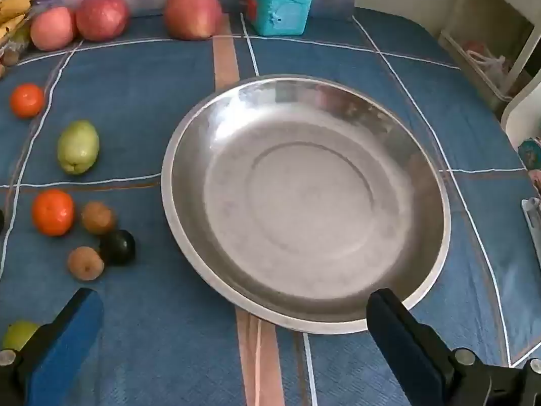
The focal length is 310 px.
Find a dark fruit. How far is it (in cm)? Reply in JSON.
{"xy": [118, 245], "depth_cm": 19.6}
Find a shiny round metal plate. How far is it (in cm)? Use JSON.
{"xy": [300, 197], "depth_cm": 24.4}
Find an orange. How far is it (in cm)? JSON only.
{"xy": [53, 207], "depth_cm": 19.9}
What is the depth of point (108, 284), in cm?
19.9
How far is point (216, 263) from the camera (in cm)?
19.6
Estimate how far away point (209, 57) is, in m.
0.327
